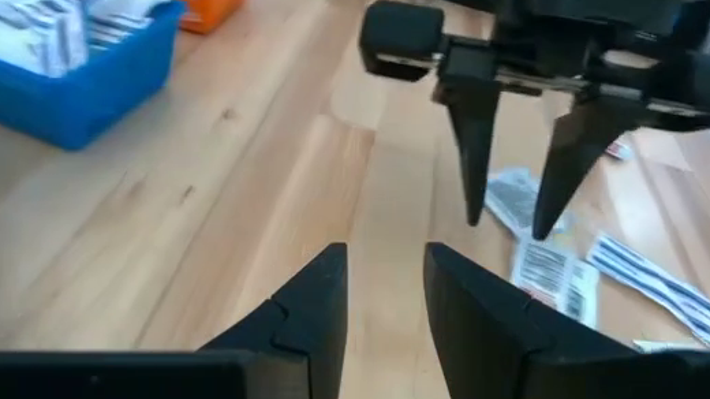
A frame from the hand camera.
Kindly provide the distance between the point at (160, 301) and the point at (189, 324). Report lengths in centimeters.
1.9 cm
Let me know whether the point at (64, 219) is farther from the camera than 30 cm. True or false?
False
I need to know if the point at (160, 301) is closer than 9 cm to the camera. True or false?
False
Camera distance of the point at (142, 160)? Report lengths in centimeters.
26.4 cm
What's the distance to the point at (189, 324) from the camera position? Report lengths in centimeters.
20.2 cm
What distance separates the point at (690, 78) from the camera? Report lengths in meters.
0.205 m
